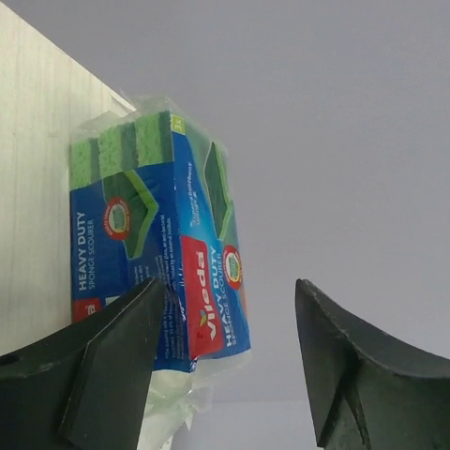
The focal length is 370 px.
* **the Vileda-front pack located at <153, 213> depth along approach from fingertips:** 2.9cm
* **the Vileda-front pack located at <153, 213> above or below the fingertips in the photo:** above
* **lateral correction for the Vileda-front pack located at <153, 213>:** left: 3.2cm
